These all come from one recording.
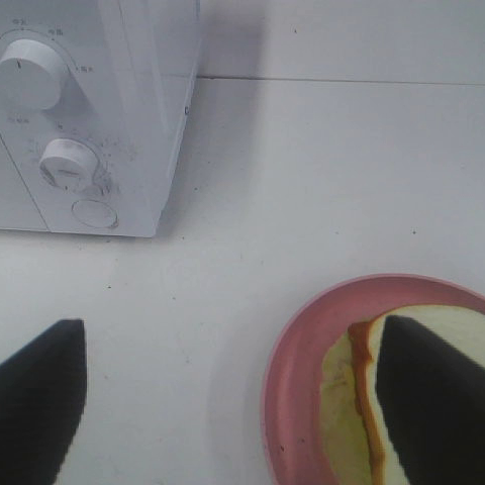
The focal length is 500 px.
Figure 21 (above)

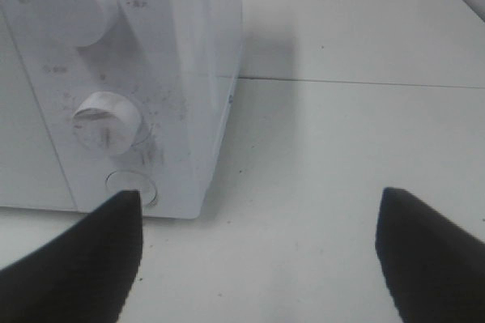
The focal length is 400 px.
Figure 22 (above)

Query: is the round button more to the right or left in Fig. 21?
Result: Left
